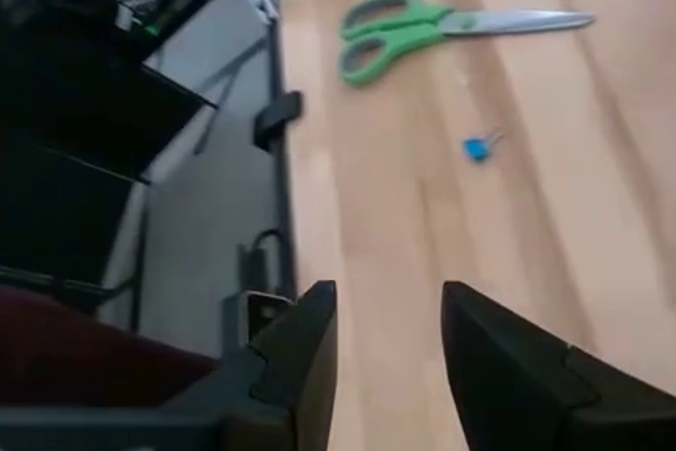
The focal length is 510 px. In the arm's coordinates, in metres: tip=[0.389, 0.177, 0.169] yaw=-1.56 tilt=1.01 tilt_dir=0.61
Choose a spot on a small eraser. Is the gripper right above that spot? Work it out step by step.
Small eraser: at (477, 147)
Spot straight below the gripper: (621, 372)
Gap right in the picture ≈ -0.051 m
Gap up in the picture ≈ 0.132 m
Picture right, in the arm's axes = (cos(yaw), sin(yaw)) = (cos(-1.56), sin(-1.56)) = (0.011, -1.000)
Picture up, in the arm's axes = (-sin(yaw), cos(yaw)) = (1.000, 0.011)
Move = gap right * picture right + gap up * picture up = -0.051 * (0.011, -1.000) + 0.132 * (1.000, 0.011) = (0.131, 0.052) m
New position = tip + move = (0.389, 0.177) + (0.131, 0.052) = (0.520, 0.229) m
Distance to move = sqrt(0.131^2 + 0.052^2) = 0.141 m
Lined up (within 0.02 m)? 0.141 >= 0.02, so no
